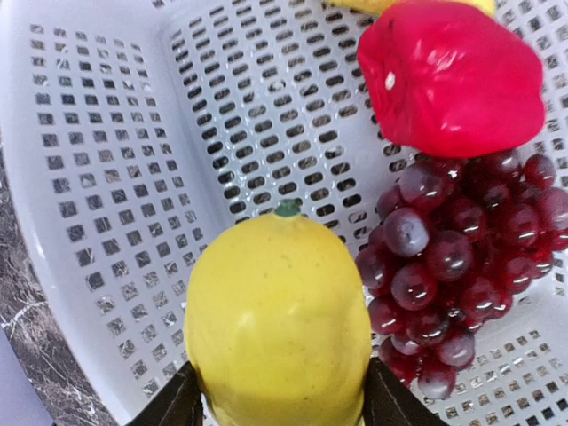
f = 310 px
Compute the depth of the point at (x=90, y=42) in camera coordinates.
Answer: 0.127 m
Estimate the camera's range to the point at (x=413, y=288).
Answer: 0.115 m
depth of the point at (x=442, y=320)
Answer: 0.113 m
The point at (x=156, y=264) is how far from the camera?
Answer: 0.136 m
